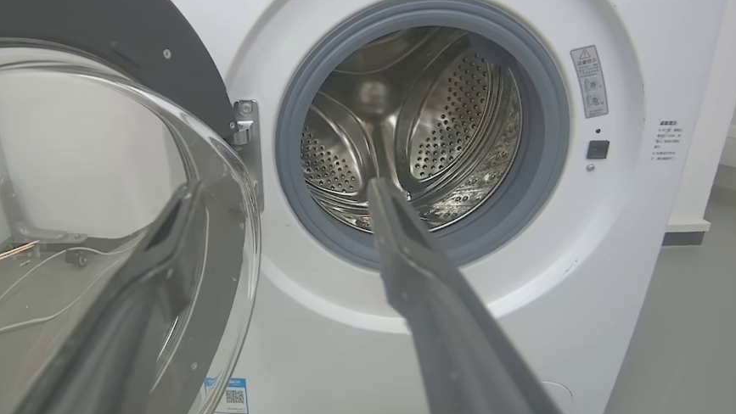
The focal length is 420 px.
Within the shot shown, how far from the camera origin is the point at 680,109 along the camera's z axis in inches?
19.61

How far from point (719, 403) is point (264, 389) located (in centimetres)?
78.5

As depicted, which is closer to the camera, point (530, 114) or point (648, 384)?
point (530, 114)

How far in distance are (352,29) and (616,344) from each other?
551 mm

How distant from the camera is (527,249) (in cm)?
58.0

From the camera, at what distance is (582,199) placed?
556 mm

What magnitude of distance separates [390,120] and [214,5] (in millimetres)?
523

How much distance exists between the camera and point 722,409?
2.664 ft

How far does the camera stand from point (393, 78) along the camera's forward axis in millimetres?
840

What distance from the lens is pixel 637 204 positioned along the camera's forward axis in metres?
0.544

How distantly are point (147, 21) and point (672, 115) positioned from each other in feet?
1.789

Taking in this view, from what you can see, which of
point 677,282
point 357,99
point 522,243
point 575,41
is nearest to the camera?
point 575,41

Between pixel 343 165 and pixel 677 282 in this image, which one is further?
pixel 677 282

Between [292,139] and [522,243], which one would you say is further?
[522,243]

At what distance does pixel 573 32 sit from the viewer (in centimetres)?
46.8

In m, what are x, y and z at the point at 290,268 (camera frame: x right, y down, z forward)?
(-0.104, 0.082, 0.555)

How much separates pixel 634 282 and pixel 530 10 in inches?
14.58

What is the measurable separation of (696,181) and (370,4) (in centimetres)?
120.1

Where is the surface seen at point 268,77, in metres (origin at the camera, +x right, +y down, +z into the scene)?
(-0.112, -0.146, 0.451)

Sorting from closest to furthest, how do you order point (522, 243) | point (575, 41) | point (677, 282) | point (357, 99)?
1. point (575, 41)
2. point (522, 243)
3. point (357, 99)
4. point (677, 282)

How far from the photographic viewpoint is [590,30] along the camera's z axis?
1.537ft

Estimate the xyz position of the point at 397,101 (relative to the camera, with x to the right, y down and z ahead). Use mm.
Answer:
(58, -217, 862)

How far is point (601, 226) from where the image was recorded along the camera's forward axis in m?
0.561
